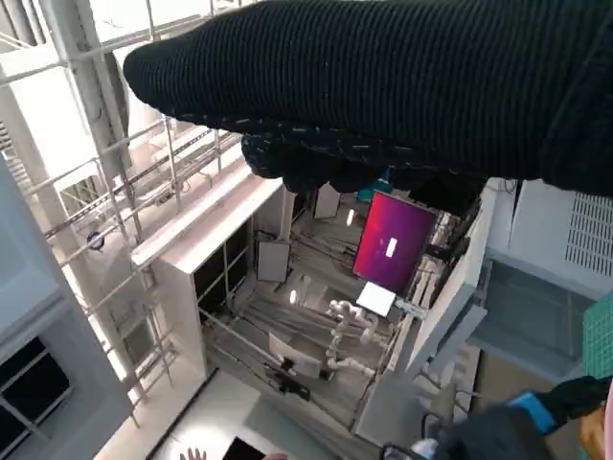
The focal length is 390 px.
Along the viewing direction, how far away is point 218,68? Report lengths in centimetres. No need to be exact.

7cm

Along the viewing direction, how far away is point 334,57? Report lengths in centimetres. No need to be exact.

6cm

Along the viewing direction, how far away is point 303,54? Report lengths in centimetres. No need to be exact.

6cm

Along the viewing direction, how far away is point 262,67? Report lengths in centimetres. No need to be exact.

6cm

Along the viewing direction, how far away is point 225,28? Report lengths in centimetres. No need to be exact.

7cm

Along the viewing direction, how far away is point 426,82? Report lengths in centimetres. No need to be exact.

5cm

